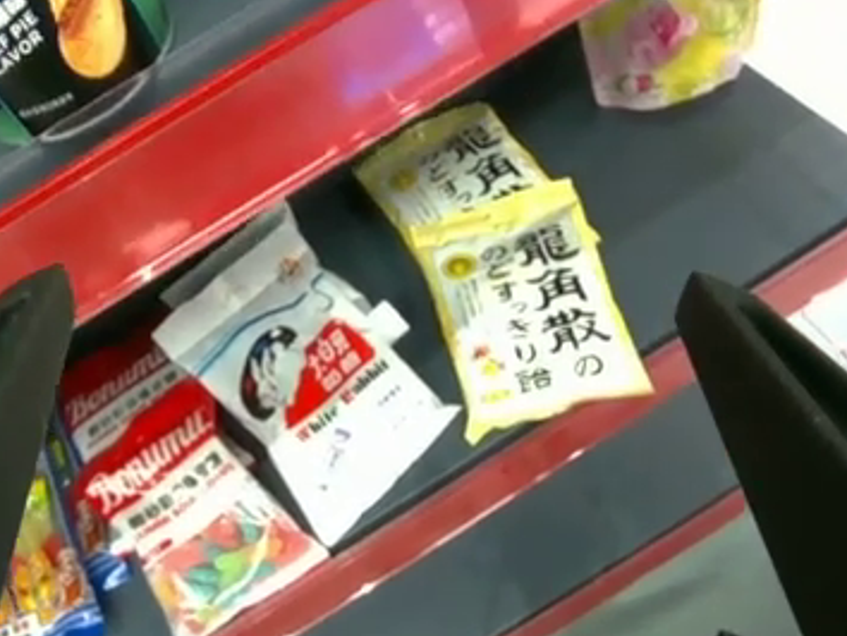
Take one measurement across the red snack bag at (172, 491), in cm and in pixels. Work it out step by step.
Actual size ≈ 16.3 cm
Opposite edges: (127, 429), (254, 603)
Size in the image = √((254 − 127)² + (603 − 429)²) = 215 px
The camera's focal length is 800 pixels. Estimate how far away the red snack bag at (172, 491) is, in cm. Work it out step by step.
Depth = focal length × actual size / size in the image = 800 × 16.3 / 215 = 60.7 cm
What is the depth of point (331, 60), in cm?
22.1
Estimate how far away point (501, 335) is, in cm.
58.6
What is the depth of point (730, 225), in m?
0.608
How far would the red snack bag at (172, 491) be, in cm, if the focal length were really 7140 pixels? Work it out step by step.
Depth = focal length × actual size / size in the image = 7140 × 16.3 / 215 = 541.3 cm
